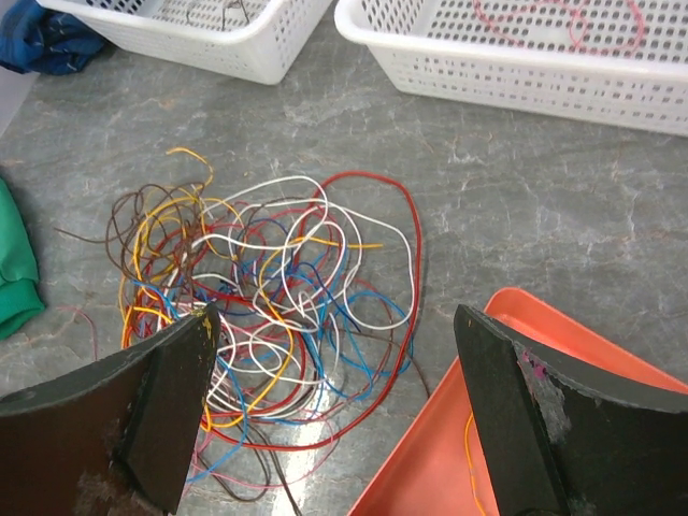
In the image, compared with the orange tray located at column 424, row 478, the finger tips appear higher.
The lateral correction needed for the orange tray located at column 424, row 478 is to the right.
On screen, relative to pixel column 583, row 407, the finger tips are higher.
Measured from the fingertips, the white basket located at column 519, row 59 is 25 cm away.
